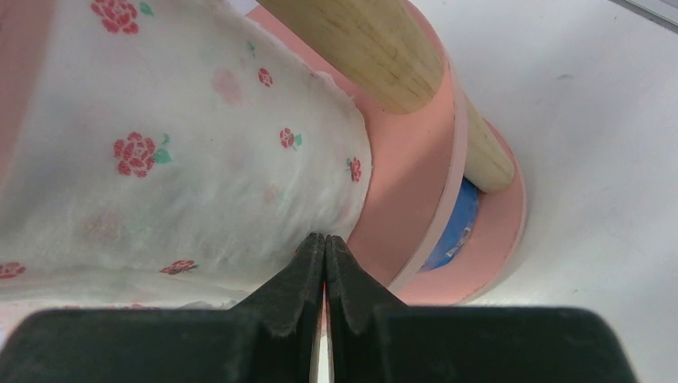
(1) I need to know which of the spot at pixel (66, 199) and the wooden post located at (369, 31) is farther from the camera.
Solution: The wooden post located at (369, 31).
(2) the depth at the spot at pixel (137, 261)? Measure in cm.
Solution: 10 centimetres.
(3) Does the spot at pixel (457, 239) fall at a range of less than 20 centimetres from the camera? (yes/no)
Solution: No.
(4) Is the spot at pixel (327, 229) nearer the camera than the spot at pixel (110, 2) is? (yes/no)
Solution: No.
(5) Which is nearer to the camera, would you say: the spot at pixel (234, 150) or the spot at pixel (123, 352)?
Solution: The spot at pixel (123, 352).
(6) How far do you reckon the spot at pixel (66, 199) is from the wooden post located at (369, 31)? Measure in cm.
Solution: 9 centimetres.
